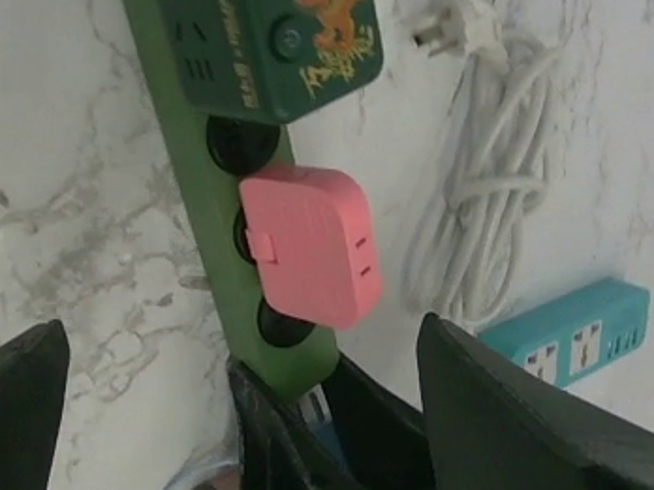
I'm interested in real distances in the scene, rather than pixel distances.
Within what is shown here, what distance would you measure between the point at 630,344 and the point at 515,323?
0.117 meters

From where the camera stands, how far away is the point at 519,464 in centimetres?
9.6

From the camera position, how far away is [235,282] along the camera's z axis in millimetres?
331

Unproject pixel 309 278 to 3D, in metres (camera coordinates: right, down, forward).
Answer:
(-0.008, 0.014, 0.304)

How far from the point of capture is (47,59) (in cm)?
27.8

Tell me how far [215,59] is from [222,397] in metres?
0.185

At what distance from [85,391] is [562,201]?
348mm

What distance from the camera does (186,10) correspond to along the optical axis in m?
0.261

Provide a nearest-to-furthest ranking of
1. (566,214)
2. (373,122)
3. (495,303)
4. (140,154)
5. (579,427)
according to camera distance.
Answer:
1. (579,427)
2. (140,154)
3. (373,122)
4. (495,303)
5. (566,214)

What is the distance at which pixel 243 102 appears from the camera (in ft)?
0.848

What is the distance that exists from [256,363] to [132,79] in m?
0.142

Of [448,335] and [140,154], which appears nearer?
[448,335]

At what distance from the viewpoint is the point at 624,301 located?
0.547 meters

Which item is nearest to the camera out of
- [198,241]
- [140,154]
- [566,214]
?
[140,154]

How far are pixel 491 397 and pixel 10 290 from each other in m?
0.239

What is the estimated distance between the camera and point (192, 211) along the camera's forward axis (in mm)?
329

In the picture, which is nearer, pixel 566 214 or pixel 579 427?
pixel 579 427

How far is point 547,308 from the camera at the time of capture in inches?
20.72

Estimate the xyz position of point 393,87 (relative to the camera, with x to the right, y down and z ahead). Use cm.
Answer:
(3.4, -8.4, 39.8)

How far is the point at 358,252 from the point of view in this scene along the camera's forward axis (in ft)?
0.938

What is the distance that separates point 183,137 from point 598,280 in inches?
15.03

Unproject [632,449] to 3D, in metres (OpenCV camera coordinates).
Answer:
(0.034, 0.023, 0.087)
